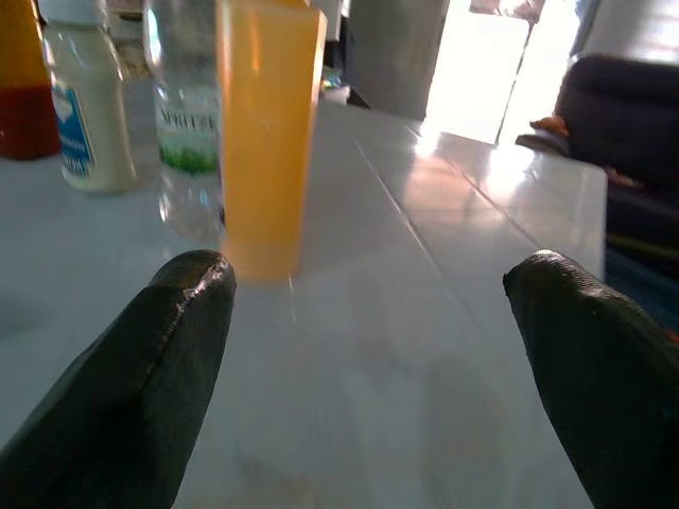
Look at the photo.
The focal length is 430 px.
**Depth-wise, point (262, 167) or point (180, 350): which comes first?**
point (180, 350)

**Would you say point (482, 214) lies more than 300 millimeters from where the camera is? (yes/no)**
yes

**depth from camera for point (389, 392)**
203 millimeters

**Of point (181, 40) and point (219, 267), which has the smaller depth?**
point (219, 267)

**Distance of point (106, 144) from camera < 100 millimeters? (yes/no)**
no

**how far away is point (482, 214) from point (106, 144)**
339 millimeters

